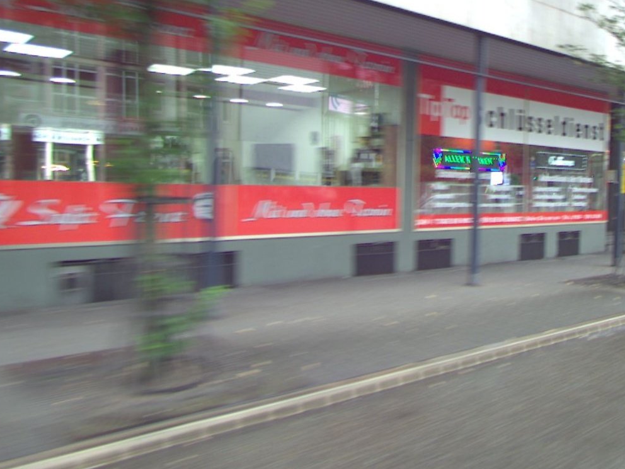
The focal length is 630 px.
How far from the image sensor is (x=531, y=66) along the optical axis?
38.8 ft

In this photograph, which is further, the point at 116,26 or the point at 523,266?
the point at 523,266

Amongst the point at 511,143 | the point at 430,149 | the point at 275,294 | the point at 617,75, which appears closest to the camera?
the point at 275,294

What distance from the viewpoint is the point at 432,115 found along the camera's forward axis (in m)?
10.8

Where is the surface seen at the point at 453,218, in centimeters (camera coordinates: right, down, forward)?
(262, -28, 1134)

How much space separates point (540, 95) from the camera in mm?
12594

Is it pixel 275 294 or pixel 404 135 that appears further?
pixel 404 135

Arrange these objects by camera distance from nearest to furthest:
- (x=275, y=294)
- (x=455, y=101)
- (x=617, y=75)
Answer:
(x=275, y=294)
(x=617, y=75)
(x=455, y=101)

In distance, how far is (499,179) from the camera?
1317 centimetres

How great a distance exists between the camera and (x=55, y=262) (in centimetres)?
750

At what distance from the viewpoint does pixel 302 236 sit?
9390 mm

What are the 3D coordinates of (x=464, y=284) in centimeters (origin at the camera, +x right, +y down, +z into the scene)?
(229, 72, 928)

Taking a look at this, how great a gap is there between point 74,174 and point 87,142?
94.2ft

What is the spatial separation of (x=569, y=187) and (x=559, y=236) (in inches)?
69.9

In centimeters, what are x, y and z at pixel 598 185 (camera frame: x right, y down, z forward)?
(791, -129, 1664)

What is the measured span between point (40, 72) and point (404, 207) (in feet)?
19.7

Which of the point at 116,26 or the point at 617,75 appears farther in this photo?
the point at 617,75

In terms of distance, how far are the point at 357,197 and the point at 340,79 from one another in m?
2.03

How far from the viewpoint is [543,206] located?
45.7ft

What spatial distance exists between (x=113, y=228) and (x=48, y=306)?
43.5 inches

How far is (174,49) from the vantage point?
8.52 meters

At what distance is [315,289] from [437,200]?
350 cm

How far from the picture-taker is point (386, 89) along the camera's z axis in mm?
10691
